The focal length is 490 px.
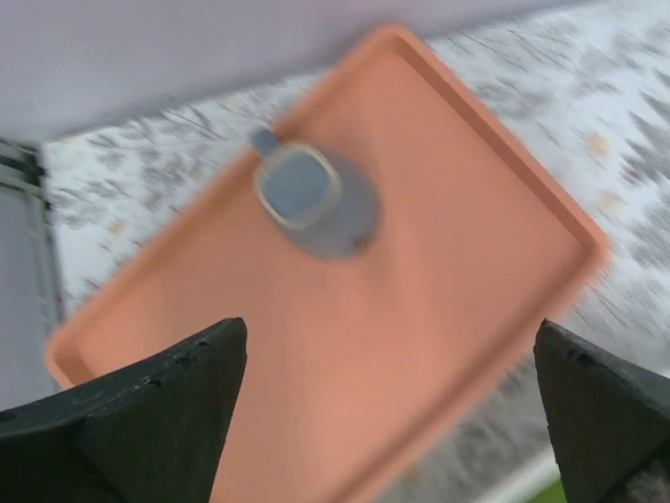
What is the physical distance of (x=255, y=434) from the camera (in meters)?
0.35

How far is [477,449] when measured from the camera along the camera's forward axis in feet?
1.09

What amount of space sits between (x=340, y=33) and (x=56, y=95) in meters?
0.21

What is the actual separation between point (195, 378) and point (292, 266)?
244 mm

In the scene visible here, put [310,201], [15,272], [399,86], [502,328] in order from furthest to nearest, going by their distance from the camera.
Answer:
[15,272] → [399,86] → [502,328] → [310,201]

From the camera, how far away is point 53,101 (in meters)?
0.38

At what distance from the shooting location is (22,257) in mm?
455

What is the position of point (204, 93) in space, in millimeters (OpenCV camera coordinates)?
(-100, -123, 401)

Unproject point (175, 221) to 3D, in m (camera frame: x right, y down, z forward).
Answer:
(-0.109, -0.020, 0.357)

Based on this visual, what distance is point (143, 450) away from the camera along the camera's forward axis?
93 mm

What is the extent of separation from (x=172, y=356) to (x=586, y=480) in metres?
0.09

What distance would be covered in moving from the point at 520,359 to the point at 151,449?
0.957 ft

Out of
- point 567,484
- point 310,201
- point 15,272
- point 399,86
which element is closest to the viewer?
point 567,484

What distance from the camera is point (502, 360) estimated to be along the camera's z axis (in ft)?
1.00

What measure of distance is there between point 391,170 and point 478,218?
0.232 ft

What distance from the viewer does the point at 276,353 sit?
35.3 centimetres

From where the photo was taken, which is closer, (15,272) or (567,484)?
(567,484)

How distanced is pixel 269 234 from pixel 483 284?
0.513ft

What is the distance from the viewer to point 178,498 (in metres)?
0.11

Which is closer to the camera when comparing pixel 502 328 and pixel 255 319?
pixel 502 328

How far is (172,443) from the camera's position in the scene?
104 mm

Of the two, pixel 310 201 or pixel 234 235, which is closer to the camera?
pixel 310 201

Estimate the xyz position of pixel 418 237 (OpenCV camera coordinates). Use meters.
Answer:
(0.059, -0.010, 0.343)
